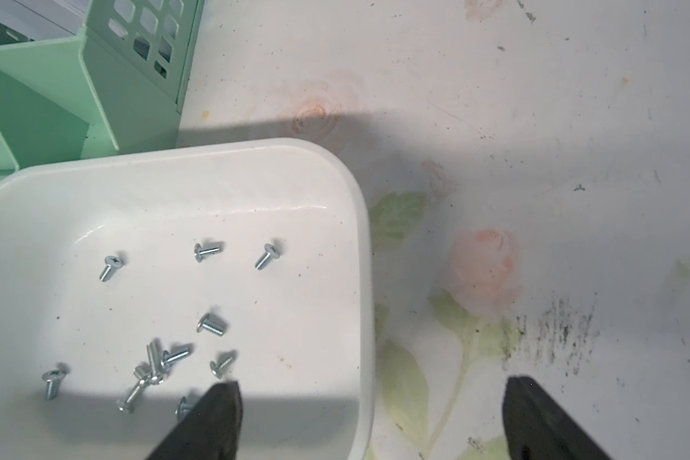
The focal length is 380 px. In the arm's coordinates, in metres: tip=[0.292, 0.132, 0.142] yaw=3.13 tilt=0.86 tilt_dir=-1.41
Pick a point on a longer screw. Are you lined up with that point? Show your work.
Longer screw: at (114, 262)
Spot straight below the gripper: (405, 365)
Offset right in the image ≈ -0.204 m
Offset up in the image ≈ 0.057 m
Image right, in the arm's axes = (cos(yaw), sin(yaw)) = (cos(3.13), sin(3.13)) = (-1.000, 0.012)
Image up, in the arm's axes = (-sin(yaw), cos(yaw)) = (-0.012, -1.000)
Move = offset right · image right + offset up · image up = -0.204 · (-1.000, 0.012) + 0.057 · (-0.012, -1.000) = (0.203, -0.059) m
Goal = tip + move = (0.292, 0.132) + (0.203, -0.059) = (0.495, 0.073) m
Length of the move = √(0.203² + (-0.059)²) = 0.211 m
Lined up (within 0.02 m)? 0.211 ≥ 0.02, so no
